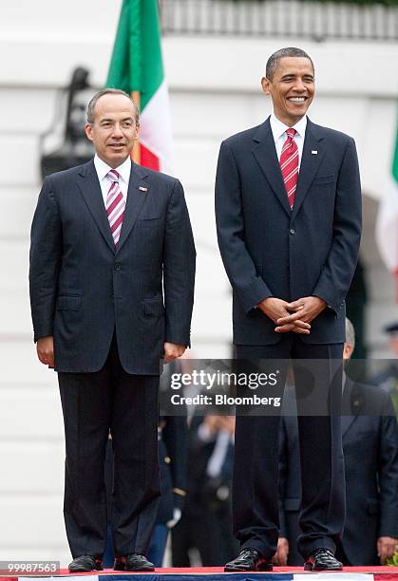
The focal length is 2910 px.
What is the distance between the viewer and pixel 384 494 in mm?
14192

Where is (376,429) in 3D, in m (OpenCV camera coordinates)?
(0.87, 0.68, 14.30)

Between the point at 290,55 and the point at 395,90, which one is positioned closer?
the point at 290,55

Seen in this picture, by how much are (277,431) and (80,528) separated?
929 millimetres

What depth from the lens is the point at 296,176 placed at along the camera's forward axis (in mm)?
12217

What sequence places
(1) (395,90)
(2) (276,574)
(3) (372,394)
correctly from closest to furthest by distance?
(2) (276,574) < (3) (372,394) < (1) (395,90)

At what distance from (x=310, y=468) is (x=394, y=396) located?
11.8 ft

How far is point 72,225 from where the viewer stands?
12.0 metres

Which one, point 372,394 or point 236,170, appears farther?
point 372,394

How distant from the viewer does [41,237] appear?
1197cm

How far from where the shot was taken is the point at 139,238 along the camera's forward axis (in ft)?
39.3

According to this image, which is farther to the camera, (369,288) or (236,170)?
(369,288)

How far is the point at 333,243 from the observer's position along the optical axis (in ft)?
40.0

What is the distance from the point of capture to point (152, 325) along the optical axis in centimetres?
1200

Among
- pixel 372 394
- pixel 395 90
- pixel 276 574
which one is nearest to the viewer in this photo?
pixel 276 574

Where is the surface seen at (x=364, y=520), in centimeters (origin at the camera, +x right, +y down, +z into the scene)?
(81, 113, 1421)

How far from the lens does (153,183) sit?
12190 mm

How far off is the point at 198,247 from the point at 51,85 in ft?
5.76

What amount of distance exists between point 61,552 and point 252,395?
10112 mm

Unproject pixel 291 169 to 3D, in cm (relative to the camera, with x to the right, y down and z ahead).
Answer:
(39, -51, 1224)

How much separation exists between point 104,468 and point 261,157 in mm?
1602

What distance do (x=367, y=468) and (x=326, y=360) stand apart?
7.37 ft

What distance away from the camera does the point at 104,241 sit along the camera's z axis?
470 inches
